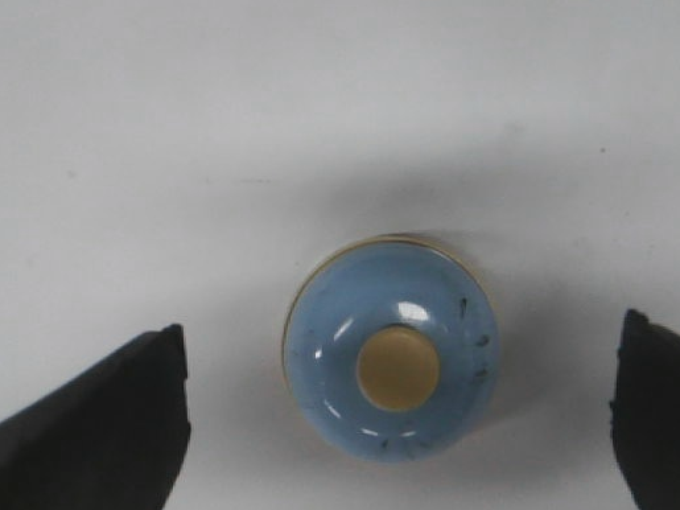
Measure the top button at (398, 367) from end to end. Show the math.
Actual size ≈ 2.0 cm
Edges: (398, 325), (398, 411)
Size in pixels = 411 − 325 = 86 px
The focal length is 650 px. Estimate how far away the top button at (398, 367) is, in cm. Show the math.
Distance from the camera = focal length × actual size / size in pixels = 650 × 2.0 / 86 = 15.1 cm
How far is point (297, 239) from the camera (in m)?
0.199
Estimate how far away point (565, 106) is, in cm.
20.6
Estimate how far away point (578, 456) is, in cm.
19.9
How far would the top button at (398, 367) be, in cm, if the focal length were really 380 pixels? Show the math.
Distance from the camera = focal length × actual size / size in pixels = 380 × 2.0 / 86 = 8.8 cm
